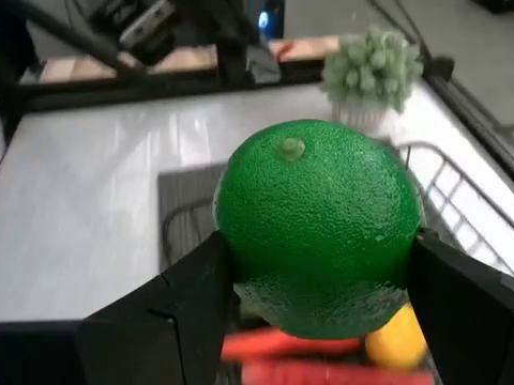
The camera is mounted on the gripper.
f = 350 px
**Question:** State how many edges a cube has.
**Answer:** A cube has twelve edges.

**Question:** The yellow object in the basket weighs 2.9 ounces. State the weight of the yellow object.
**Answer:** 2.9 ounces

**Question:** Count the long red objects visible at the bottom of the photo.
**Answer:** two

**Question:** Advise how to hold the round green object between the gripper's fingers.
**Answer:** gently, by its sides

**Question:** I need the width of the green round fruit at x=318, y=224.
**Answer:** Around 2 in across.

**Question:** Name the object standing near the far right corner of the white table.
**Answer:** a small potted plant

